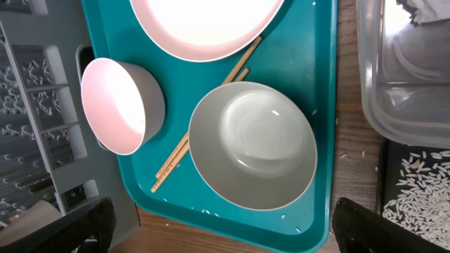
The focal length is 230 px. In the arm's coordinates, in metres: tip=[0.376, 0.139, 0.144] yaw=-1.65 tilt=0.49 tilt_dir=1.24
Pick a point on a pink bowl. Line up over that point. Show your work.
Pink bowl: at (200, 29)
Going straight down, the gripper lands at: (293, 121)
Gap right in the image: about -0.102 m
Gap up in the image: about 0.086 m
Image right, in the arm's axes = (cos(yaw), sin(yaw)) = (cos(-1.65), sin(-1.65)) = (-0.079, -0.997)
Image up, in the arm's axes = (-sin(yaw), cos(yaw)) = (0.997, -0.079)
Move = gap right * image right + gap up * image up = -0.102 * (-0.079, -0.997) + 0.086 * (0.997, -0.079) = (0.094, 0.095) m
New position = tip + move = (0.376, 0.139) + (0.094, 0.095) = (0.470, 0.234) m
Length of the move = sqrt(0.094^2 + 0.095^2) = 0.134 m
Already lined up (within 0.02 m)? 0.134 >= 0.02, so no
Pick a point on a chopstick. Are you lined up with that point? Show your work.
Chopstick: at (180, 150)
Going straight down, the gripper lands at: (293, 121)
Gap right in the image: about -0.141 m
Gap up in the image: about -0.061 m
Image right, in the arm's axes = (cos(yaw), sin(yaw)) = (cos(-1.65), sin(-1.65)) = (-0.079, -0.997)
Image up, in the arm's axes = (-sin(yaw), cos(yaw)) = (0.997, -0.079)
Move = gap right * image right + gap up * image up = -0.141 * (-0.079, -0.997) + (-0.061) * (0.997, -0.079) = (-0.050, 0.145) m
New position = tip + move = (0.376, 0.139) + (-0.050, 0.145) = (0.326, 0.284) m
Length of the move = sqrt((-0.050)^2 + 0.145^2) = 0.153 m
Lined up (within 0.02 m)? 0.153 >= 0.02, so no
